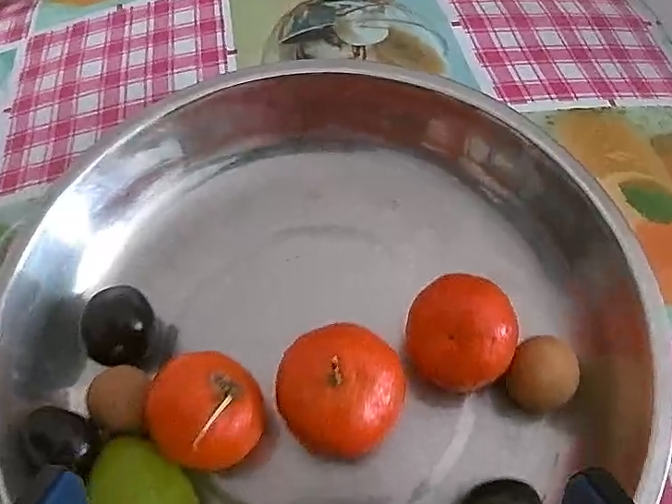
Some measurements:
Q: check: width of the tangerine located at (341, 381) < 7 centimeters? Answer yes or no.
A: yes
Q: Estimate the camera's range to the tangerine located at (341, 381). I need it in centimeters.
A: 15.9
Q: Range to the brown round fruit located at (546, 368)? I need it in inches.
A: 6.7
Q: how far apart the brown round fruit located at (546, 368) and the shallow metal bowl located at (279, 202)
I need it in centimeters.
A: 12.0
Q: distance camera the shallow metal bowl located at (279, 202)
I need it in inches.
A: 8.8
